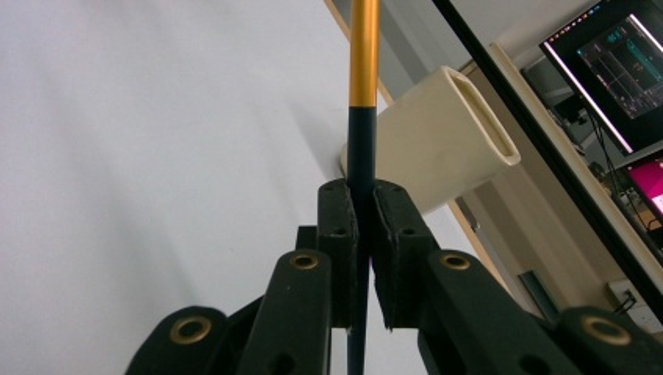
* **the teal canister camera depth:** Not visible.
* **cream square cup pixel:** 433,141
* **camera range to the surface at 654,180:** 1.327 m.
